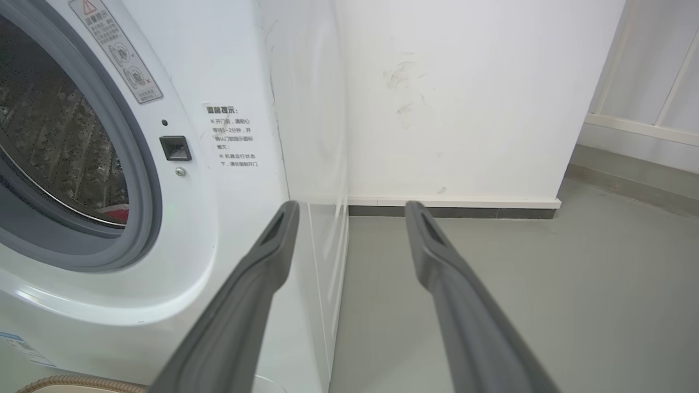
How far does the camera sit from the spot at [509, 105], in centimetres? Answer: About 74.1 cm.
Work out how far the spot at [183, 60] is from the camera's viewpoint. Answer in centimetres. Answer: About 17.6 cm.
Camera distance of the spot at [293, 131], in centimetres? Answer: About 23.4 cm.
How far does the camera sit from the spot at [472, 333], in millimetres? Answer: About 64 mm.
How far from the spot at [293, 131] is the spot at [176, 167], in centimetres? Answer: About 11.2 cm.
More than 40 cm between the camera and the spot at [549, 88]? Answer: Yes.
